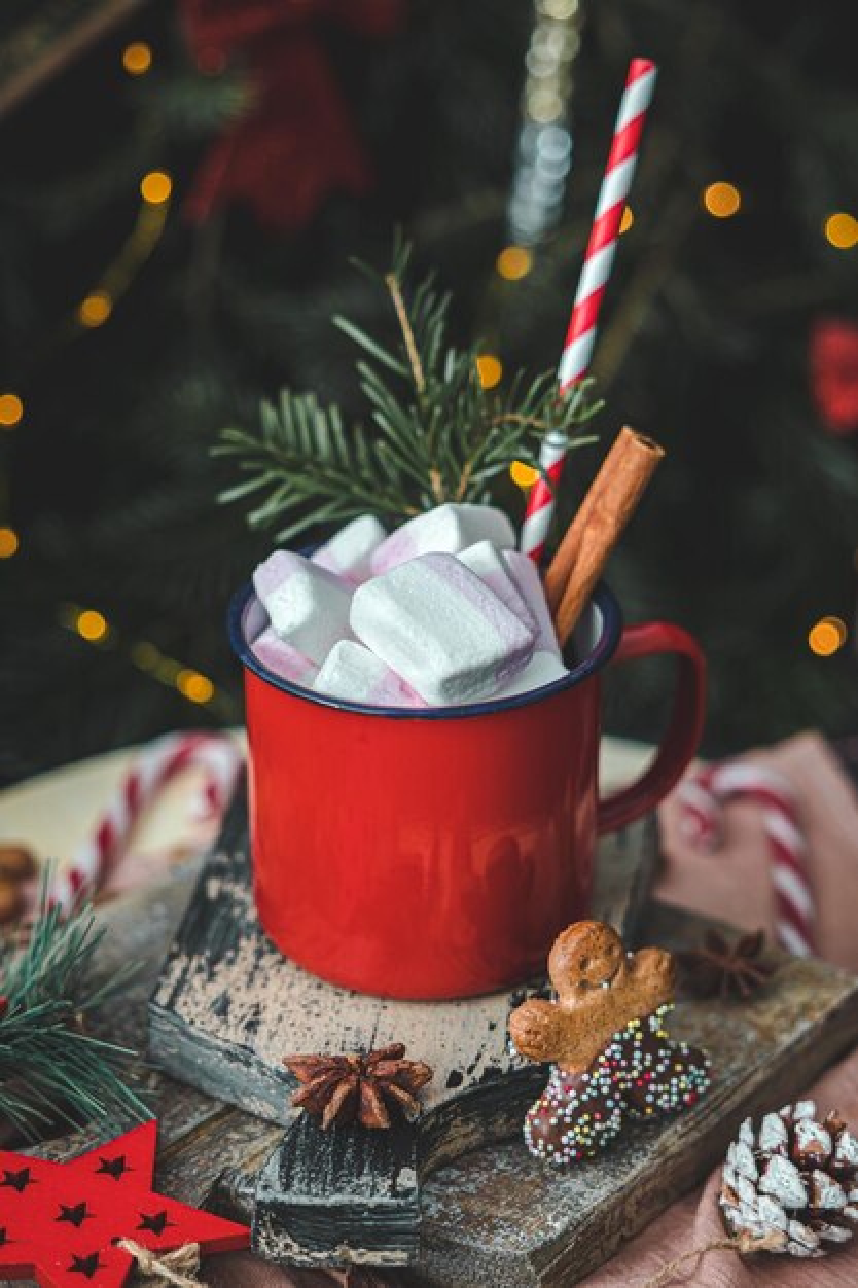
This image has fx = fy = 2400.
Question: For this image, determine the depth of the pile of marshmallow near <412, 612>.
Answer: Approximately 19.3 in

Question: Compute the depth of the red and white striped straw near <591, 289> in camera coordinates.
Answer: Approximately 20.5 in

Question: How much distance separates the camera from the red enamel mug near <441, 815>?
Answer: Approximately 19.7 in

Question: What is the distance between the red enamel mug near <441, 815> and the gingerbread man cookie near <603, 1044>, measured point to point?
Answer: Approximately 2.3 in

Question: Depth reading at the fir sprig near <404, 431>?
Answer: Approximately 21.6 in

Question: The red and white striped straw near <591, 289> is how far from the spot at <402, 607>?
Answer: Approximately 3.4 in

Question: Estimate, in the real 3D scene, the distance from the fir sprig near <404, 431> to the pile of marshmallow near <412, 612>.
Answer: Approximately 2.8 in

